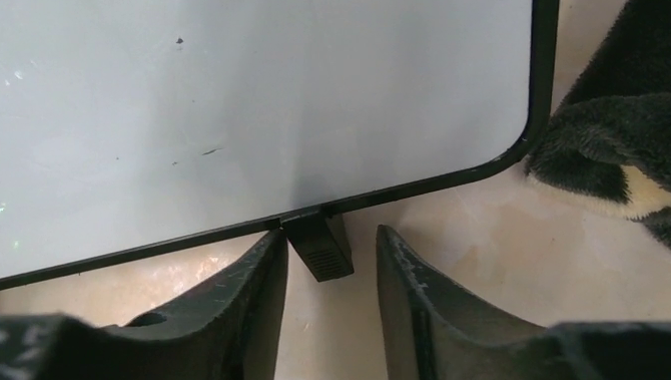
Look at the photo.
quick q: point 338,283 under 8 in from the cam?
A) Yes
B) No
A) Yes
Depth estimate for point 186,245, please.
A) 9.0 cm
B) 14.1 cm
B) 14.1 cm
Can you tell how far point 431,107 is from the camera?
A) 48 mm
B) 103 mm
B) 103 mm
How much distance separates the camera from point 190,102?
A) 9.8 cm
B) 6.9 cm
A) 9.8 cm
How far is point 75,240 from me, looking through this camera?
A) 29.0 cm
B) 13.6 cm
B) 13.6 cm
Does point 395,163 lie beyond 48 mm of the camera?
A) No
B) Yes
B) Yes
